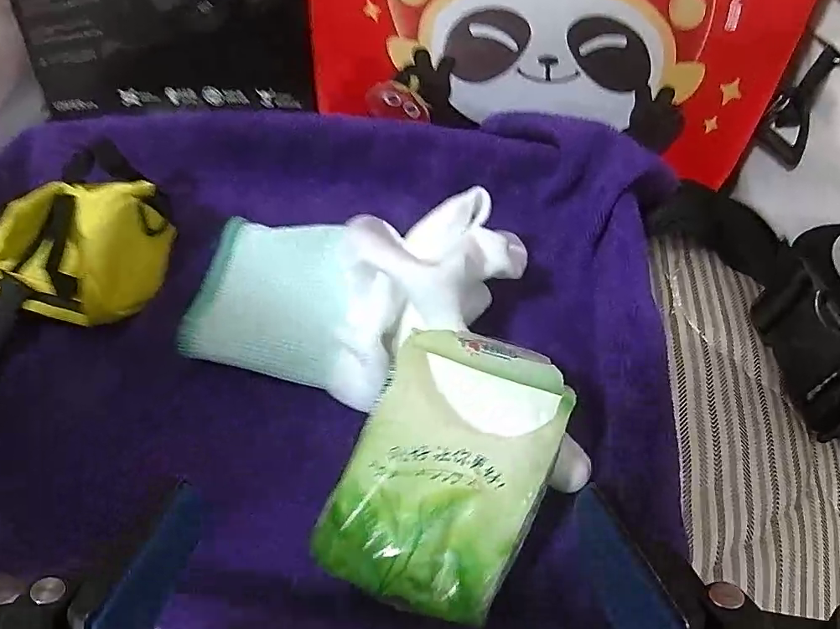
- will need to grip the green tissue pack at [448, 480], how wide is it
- Approximately 5.4 centimeters
